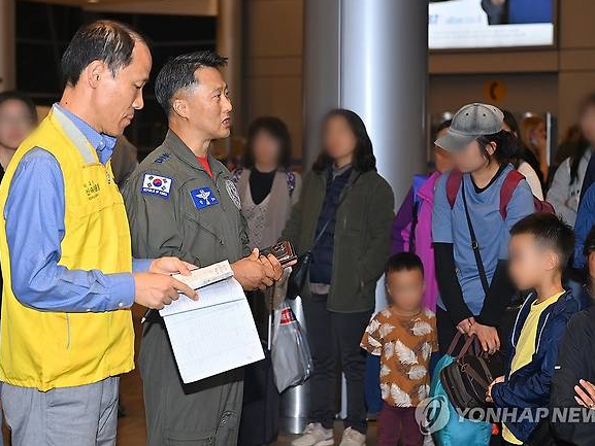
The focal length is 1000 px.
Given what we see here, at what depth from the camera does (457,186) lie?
453cm

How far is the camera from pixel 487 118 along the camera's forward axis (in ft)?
14.5

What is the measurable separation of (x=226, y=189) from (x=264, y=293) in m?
2.16

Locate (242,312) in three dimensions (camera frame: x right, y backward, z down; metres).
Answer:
(-0.16, -2.94, 0.26)

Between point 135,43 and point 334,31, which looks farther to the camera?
point 334,31

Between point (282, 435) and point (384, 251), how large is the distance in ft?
4.18

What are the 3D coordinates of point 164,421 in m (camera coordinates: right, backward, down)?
(-0.42, -3.18, 0.63)

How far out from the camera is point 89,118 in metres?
2.64

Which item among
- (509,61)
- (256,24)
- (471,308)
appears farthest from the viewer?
(256,24)

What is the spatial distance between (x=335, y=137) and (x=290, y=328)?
1081mm

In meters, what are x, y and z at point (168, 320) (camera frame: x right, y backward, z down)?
(-0.36, -2.79, 0.27)

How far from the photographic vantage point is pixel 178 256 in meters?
3.19

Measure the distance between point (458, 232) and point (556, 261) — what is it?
938 mm

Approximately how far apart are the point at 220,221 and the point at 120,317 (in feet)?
2.18

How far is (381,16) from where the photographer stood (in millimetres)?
6073

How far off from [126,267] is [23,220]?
0.36 meters

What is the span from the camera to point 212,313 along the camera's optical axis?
9.41ft

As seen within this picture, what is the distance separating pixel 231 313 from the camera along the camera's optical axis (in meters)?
2.91

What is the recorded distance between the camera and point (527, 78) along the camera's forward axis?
609 inches

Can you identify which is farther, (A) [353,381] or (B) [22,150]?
(A) [353,381]

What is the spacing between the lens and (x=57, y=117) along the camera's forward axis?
260 cm

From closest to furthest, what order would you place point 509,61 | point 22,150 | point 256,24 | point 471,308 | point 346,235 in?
point 22,150
point 471,308
point 346,235
point 509,61
point 256,24

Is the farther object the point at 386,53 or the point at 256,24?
the point at 256,24
